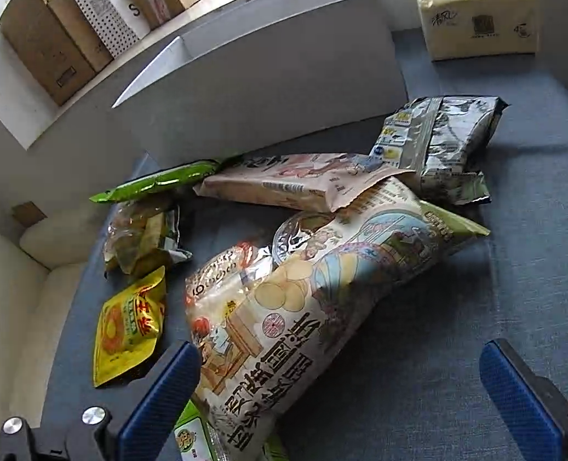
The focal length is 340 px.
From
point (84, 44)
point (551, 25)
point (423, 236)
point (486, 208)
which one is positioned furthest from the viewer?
point (84, 44)

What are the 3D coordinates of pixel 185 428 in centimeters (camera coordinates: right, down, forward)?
(-6.6, 12.2, 18.0)

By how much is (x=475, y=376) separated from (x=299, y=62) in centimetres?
26.5

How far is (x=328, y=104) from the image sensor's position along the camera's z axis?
29.4 cm

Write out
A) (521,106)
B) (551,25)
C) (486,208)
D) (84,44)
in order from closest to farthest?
(486,208)
(521,106)
(551,25)
(84,44)

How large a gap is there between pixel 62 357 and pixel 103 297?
0.314ft

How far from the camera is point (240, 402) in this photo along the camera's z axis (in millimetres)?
138

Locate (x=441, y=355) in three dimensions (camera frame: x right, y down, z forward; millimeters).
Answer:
(81, 66, 154)

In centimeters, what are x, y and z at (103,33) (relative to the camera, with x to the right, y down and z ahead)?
(-51.1, -53.1, 70.4)

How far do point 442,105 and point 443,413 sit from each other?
7.77 inches

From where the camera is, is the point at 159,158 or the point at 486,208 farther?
the point at 159,158

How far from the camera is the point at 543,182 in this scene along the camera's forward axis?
0.587 ft

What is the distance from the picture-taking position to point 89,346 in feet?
0.968

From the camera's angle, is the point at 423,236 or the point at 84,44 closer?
the point at 423,236

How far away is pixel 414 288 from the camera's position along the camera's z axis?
183 millimetres

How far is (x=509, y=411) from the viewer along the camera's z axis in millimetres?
72

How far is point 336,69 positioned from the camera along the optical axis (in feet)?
0.868

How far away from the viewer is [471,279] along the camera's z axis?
0.169 m

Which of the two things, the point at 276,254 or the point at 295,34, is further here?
the point at 295,34

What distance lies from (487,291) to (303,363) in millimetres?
110

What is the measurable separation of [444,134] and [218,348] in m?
0.185

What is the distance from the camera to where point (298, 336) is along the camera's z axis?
141 mm

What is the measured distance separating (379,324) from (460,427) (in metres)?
0.075
